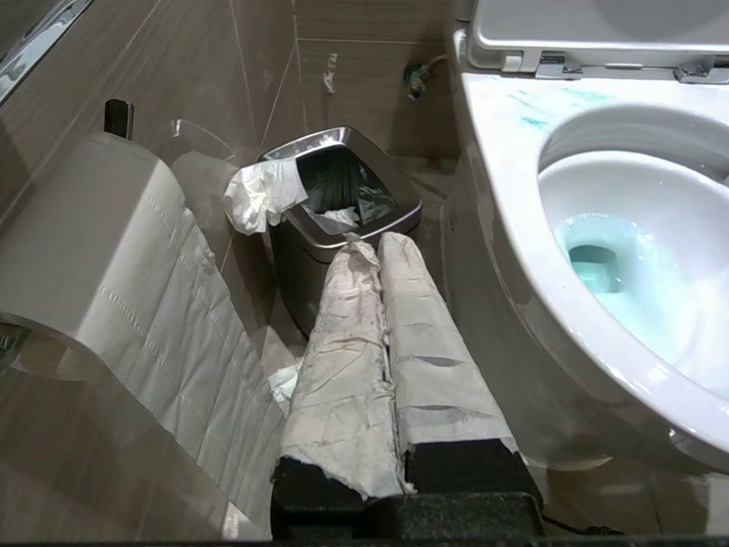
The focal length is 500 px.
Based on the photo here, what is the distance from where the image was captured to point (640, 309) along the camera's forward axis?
2.095 ft

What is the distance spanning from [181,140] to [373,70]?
0.675 m

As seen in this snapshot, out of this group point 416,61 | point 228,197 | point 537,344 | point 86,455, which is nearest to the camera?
point 86,455

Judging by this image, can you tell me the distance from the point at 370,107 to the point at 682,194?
0.664 metres

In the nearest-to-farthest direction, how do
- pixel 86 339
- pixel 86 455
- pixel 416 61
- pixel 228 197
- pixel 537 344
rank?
pixel 86 339, pixel 86 455, pixel 537 344, pixel 228 197, pixel 416 61

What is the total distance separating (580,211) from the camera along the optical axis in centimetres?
68.9

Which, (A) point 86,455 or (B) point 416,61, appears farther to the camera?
(B) point 416,61

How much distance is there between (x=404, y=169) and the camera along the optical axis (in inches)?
47.17

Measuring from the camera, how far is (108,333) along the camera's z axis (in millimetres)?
199

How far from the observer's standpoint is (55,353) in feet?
0.650

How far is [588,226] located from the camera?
27.59 inches

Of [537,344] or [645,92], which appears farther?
[645,92]

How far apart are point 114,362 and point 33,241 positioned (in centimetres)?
6.0

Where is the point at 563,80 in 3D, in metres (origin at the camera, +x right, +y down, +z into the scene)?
(0.245, -0.239, 0.630)

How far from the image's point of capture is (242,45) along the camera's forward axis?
64.1cm

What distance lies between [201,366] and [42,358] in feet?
0.344

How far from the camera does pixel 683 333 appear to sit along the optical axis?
1.953ft

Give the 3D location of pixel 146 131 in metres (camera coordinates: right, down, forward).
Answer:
(-0.182, -0.118, 0.394)

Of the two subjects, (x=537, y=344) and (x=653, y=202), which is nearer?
(x=537, y=344)

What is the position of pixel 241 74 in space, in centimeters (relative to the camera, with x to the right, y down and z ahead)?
(-16.7, -26.8, 65.1)

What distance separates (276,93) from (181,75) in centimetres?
41.3

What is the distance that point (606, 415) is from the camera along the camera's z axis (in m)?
0.416

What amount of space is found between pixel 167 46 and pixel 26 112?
0.196 m
